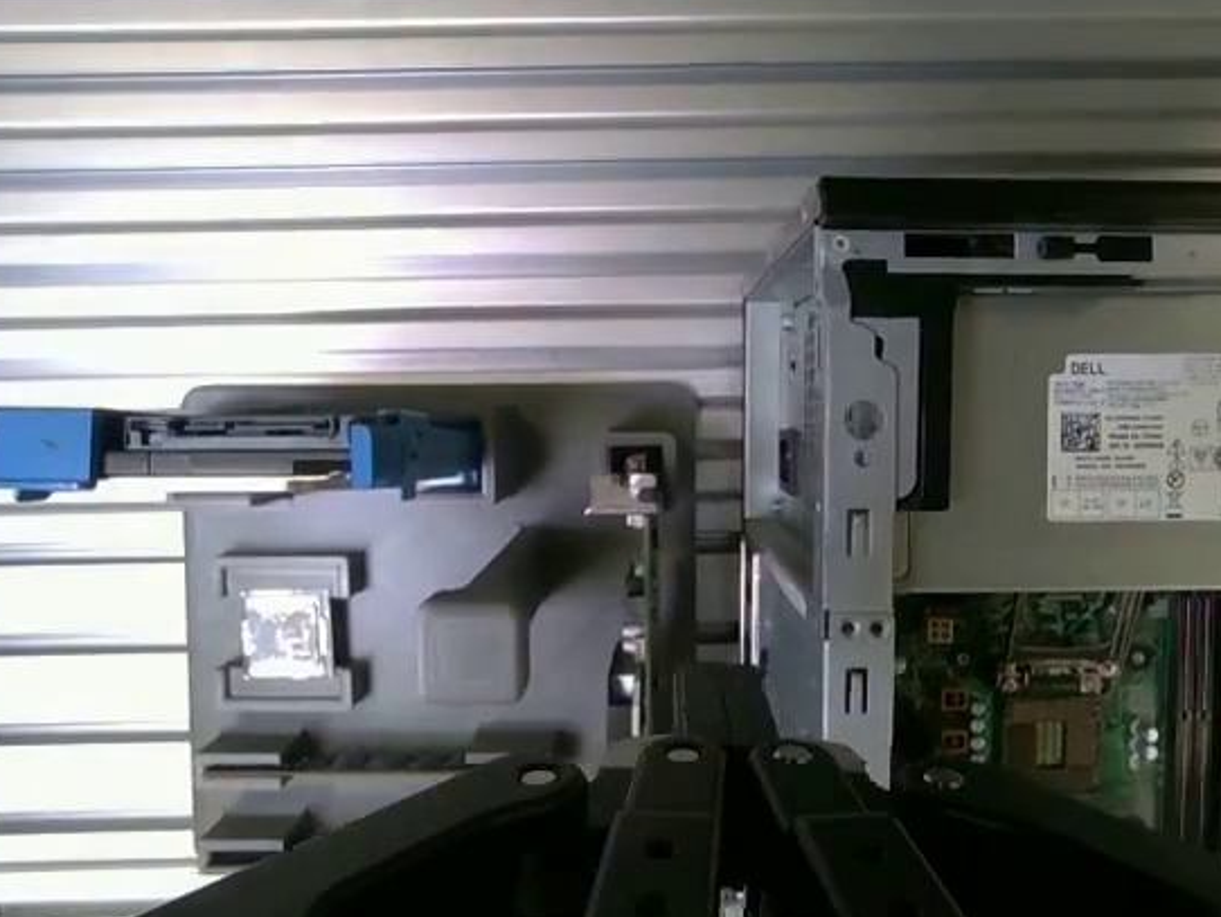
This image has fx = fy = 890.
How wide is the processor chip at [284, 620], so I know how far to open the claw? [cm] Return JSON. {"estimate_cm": 3.6}
